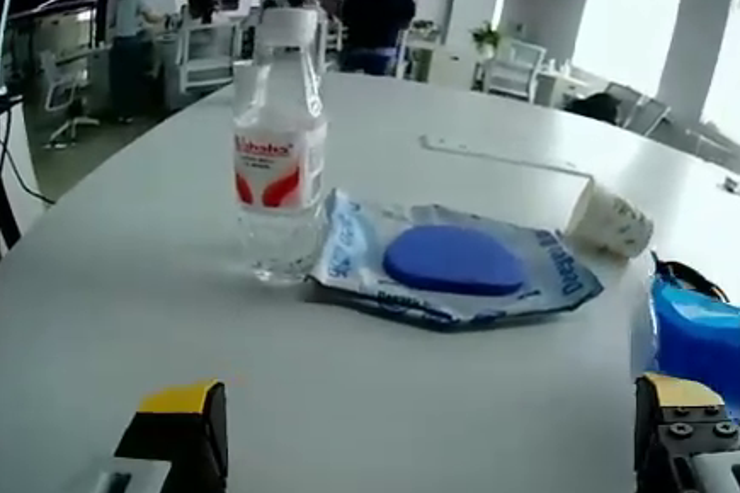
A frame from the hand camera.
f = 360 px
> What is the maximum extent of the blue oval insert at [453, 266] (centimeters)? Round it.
Probably 11 centimeters.
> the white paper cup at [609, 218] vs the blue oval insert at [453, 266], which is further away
The white paper cup is the farther one.
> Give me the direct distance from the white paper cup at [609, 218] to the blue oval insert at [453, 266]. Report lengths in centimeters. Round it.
Roughly 18 centimeters in a straight line.
